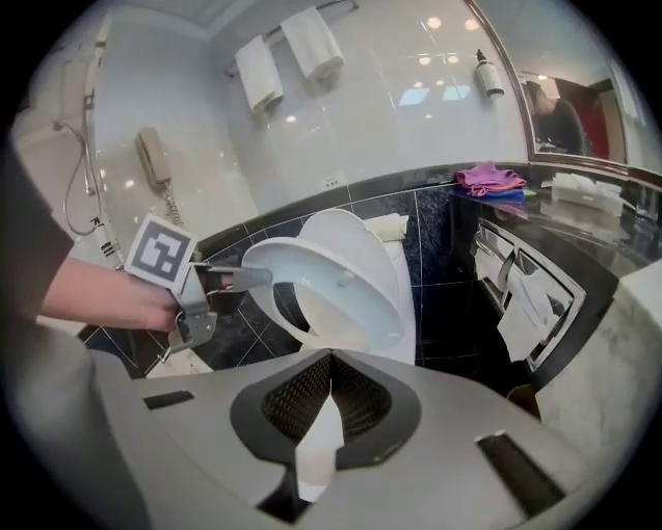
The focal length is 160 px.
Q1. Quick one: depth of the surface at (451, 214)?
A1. 46.3cm

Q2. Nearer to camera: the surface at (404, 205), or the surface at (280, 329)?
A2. the surface at (404, 205)

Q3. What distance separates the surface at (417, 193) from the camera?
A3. 47.6cm

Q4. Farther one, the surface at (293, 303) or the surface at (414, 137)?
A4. the surface at (293, 303)

